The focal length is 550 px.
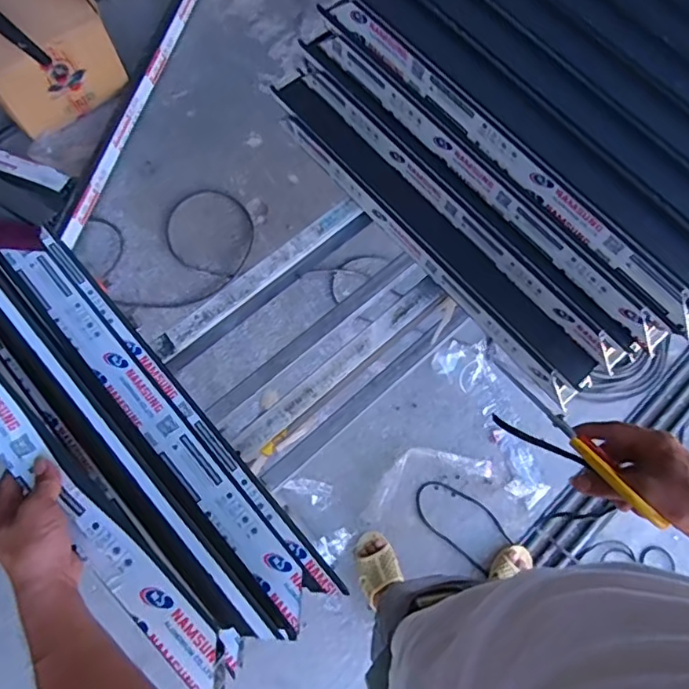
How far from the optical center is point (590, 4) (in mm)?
658

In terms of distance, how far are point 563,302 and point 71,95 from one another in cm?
160.2

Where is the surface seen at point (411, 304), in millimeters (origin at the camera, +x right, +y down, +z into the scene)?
(91, -55, 741)

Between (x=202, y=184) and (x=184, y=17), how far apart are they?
2.082 ft

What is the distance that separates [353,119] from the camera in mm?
751

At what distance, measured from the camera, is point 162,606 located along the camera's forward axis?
48.7 centimetres

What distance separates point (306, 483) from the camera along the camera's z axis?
4.433ft

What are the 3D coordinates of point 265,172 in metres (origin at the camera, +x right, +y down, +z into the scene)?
(-0.241, -0.527, 1.668)

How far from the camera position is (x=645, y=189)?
0.584m

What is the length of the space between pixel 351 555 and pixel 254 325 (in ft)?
2.164

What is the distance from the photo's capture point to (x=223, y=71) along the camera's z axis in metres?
1.776

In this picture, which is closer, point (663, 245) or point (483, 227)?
point (663, 245)

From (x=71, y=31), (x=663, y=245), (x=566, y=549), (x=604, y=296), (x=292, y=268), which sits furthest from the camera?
(x=71, y=31)

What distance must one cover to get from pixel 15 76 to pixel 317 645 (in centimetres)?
166.1

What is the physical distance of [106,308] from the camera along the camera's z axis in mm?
665

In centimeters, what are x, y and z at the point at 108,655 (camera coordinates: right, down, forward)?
(-17.9, 23.6, 41.4)

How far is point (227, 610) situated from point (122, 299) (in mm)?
1204

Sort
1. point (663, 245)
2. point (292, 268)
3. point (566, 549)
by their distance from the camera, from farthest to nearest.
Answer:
point (566, 549) > point (292, 268) > point (663, 245)

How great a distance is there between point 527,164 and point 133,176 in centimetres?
136.7

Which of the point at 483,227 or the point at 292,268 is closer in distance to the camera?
the point at 483,227

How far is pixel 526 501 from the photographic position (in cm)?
137.3

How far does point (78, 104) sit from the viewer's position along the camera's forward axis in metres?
1.668

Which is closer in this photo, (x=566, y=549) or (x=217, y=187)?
(x=566, y=549)
